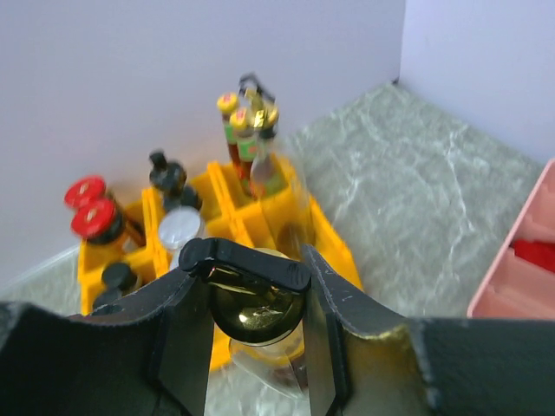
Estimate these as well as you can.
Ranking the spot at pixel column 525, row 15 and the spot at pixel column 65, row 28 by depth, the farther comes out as the spot at pixel column 525, row 15.
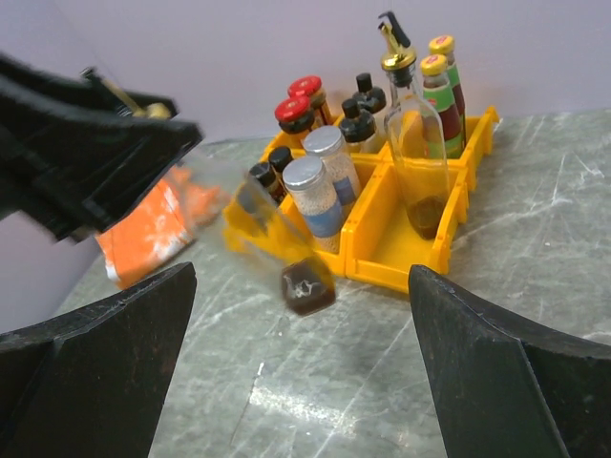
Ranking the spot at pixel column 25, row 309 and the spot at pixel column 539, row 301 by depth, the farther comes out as the spot at pixel column 25, row 309.
